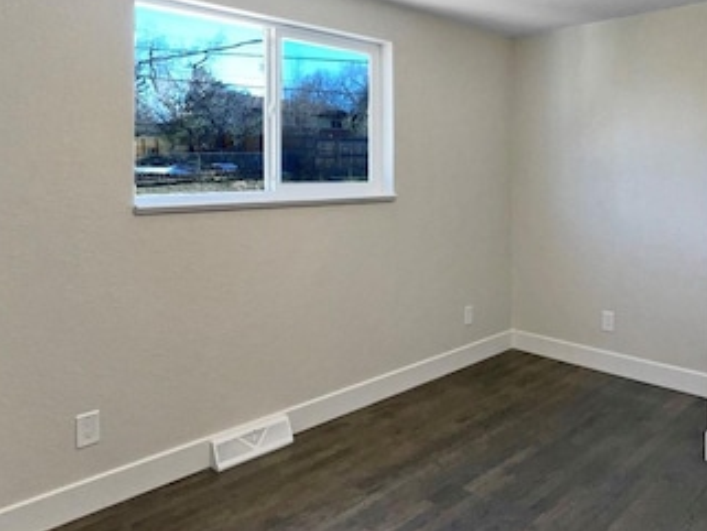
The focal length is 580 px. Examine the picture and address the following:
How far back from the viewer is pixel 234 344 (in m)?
2.95

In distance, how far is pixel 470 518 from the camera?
7.88 ft

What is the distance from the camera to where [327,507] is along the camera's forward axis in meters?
2.55

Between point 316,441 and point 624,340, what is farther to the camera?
point 624,340

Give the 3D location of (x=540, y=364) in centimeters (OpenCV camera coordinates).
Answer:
(133, 67, 407)

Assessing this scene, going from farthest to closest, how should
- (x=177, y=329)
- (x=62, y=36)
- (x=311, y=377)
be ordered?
(x=311, y=377)
(x=177, y=329)
(x=62, y=36)

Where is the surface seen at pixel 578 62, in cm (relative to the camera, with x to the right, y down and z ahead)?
(155, -140, 370)

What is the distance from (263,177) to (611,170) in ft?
7.36

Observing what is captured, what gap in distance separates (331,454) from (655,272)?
222 cm

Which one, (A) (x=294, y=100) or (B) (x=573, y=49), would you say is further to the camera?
(B) (x=573, y=49)

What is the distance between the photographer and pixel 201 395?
2878 millimetres

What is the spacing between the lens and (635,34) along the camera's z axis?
11.0ft

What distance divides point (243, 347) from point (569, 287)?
2.29m

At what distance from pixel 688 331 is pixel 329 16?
281 cm

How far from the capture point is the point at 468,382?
383cm

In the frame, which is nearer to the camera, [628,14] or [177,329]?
[177,329]

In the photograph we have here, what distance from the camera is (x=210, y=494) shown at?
8.91 ft

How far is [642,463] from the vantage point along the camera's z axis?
2700mm

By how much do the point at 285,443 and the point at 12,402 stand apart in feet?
3.94

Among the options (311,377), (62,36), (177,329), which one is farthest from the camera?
(311,377)

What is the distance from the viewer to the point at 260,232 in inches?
117

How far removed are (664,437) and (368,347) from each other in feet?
5.38

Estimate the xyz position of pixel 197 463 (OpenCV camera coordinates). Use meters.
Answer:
(-0.66, 0.85, 2.89)
